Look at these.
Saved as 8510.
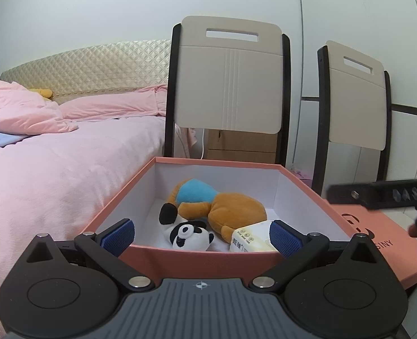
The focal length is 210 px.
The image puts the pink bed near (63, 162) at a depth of 241 mm.
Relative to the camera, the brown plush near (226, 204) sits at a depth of 361 mm.
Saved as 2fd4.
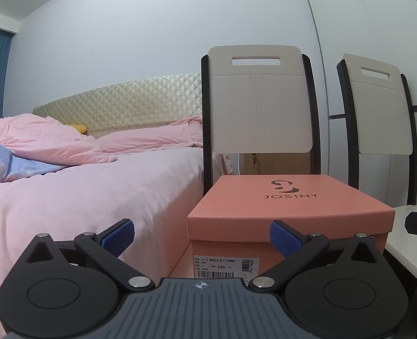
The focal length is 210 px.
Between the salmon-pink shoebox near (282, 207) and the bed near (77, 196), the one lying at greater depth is the salmon-pink shoebox.
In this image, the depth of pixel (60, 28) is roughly 1453 mm.
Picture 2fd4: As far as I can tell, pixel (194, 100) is 1343 mm from the camera.
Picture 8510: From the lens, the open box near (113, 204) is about 247 mm away.
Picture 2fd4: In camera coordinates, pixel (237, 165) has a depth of 1246 mm.
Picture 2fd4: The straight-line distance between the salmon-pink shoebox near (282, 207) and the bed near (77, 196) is 265 mm.
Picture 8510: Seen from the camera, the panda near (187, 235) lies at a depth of 291 mm.
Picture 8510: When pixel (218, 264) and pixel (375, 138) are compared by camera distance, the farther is pixel (375, 138).
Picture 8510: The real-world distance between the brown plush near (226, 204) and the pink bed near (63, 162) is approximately 270 mm.
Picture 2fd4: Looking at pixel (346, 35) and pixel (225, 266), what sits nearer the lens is pixel (225, 266).
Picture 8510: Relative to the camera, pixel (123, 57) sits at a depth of 1154 mm.
